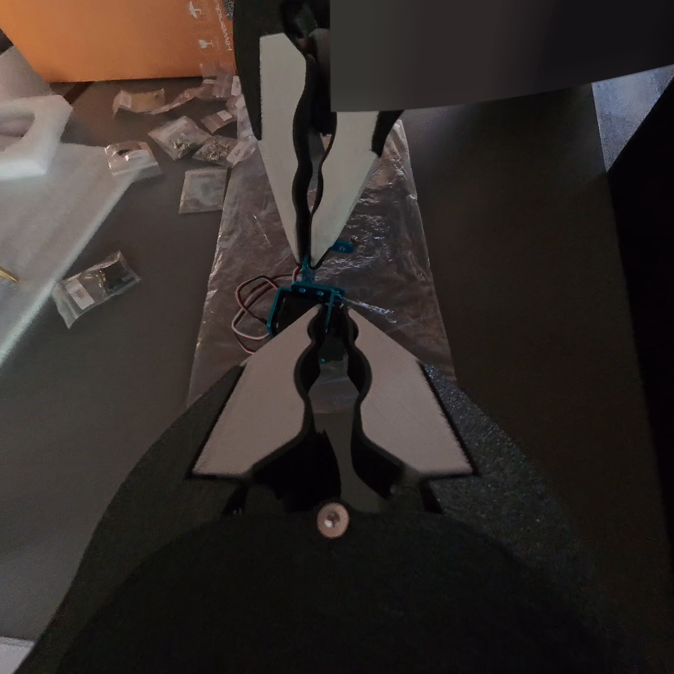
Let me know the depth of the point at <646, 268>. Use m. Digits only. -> 0.198
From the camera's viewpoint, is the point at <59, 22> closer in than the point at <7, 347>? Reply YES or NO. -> NO
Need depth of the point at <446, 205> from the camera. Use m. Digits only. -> 0.249
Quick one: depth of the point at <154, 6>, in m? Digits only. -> 0.290
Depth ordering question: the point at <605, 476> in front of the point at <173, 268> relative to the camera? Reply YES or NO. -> YES
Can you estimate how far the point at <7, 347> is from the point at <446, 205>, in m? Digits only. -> 0.362
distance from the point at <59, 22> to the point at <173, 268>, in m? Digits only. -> 0.331
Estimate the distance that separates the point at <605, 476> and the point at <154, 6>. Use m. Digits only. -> 0.556
